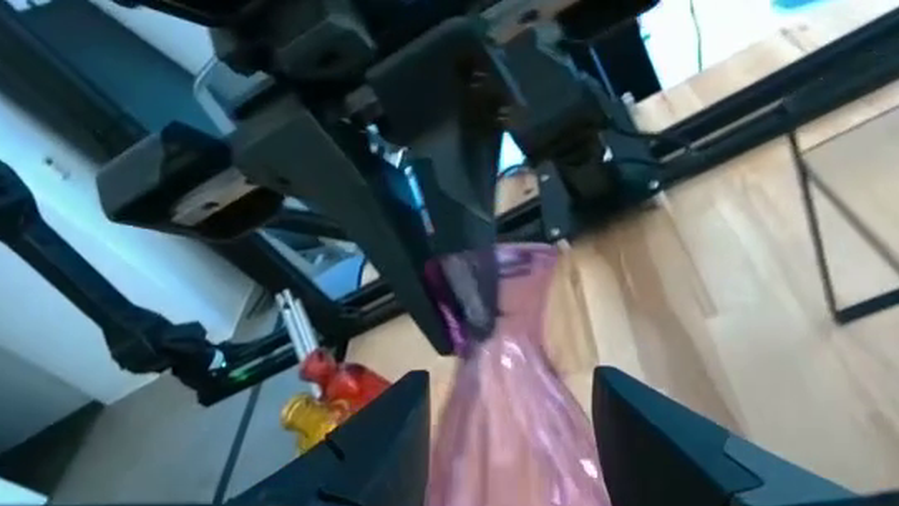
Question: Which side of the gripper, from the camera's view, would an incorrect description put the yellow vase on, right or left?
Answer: right

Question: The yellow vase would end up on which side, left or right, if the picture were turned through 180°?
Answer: right

